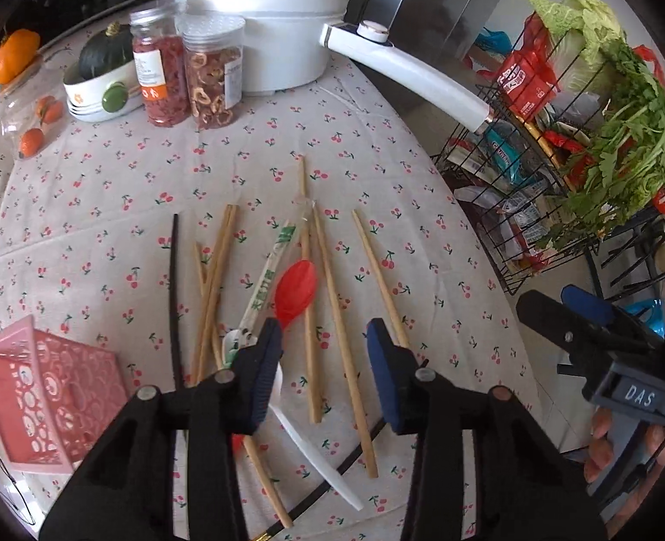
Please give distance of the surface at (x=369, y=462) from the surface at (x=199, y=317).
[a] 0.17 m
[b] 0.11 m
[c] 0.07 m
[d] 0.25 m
[a] 0.17 m
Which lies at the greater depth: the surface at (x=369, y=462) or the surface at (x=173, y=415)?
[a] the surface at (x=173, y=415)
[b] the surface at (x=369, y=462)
[b] the surface at (x=369, y=462)
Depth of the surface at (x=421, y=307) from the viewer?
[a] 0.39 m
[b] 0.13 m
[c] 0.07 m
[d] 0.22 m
[d] 0.22 m
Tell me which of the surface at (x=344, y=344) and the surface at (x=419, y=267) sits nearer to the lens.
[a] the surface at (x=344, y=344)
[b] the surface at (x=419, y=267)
[a] the surface at (x=344, y=344)
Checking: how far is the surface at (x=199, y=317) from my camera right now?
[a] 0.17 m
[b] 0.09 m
[a] 0.17 m
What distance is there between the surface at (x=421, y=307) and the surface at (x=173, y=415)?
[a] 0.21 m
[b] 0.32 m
[a] 0.21 m
